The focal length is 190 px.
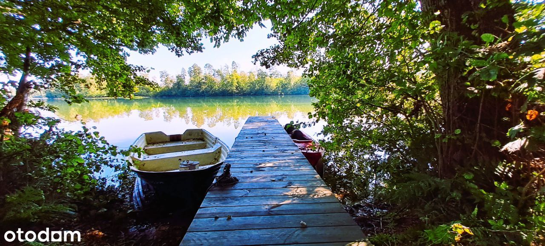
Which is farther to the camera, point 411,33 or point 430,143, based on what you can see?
point 430,143

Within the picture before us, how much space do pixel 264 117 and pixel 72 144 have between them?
752 cm

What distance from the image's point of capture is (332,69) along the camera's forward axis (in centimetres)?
267

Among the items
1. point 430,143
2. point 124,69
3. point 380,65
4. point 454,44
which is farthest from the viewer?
point 124,69

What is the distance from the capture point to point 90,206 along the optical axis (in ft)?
12.5

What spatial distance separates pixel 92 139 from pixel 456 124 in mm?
4970

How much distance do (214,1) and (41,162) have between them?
348cm

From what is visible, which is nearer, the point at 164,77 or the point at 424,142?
the point at 424,142

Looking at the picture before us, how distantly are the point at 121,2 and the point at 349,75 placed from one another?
351 cm

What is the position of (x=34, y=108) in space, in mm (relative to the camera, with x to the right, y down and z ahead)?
(-3946, -247, 3223)

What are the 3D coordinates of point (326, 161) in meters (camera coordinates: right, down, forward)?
(1.62, 1.17, 5.86)

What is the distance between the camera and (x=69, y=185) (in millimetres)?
3164

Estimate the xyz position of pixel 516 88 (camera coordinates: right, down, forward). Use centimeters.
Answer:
(143, -20, 114)

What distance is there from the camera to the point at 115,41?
354cm

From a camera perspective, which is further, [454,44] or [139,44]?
[139,44]

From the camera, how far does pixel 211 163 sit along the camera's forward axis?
4.85 metres

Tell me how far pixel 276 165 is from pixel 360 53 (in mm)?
2036

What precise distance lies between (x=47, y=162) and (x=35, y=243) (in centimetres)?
110

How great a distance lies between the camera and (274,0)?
297cm

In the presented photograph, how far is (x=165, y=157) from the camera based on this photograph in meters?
4.59

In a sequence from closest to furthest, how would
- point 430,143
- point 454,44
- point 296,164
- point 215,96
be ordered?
point 454,44, point 430,143, point 296,164, point 215,96

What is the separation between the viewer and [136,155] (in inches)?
189

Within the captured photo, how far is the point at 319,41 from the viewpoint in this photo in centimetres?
254
